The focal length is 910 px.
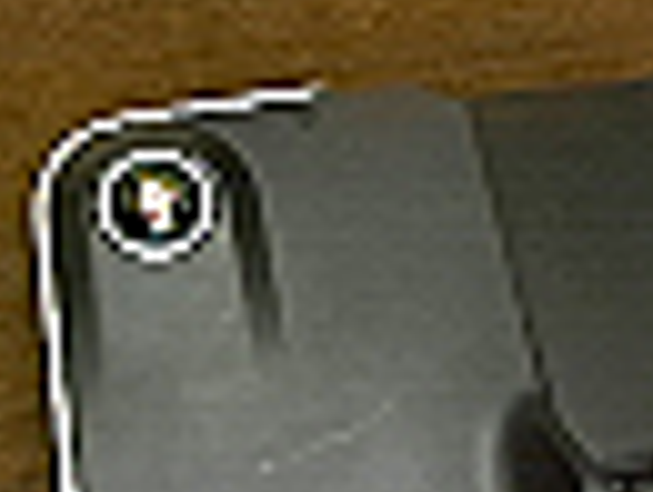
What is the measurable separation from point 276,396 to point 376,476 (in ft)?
0.203

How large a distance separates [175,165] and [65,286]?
0.076m

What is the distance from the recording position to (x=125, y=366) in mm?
455

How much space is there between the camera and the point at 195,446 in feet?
1.467

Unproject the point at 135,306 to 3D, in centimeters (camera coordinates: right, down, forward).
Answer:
(-8.8, 2.8, 46.2)

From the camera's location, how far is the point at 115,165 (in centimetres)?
47.1

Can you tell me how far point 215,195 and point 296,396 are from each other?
0.108 meters

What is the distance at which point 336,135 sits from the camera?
0.501 metres

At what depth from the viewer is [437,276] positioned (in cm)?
48.0

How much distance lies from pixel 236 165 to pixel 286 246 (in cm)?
5.0

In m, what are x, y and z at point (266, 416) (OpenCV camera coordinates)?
(-0.027, 0.082, 0.453)

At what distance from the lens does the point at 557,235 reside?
20.91 inches

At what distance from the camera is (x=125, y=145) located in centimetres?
47.9

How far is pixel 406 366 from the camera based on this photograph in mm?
463

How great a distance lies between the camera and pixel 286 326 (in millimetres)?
467

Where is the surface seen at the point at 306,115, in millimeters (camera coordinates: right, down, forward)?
(-9, -71, 503)

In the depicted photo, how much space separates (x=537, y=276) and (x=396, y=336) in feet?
0.339

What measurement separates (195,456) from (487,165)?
0.777ft
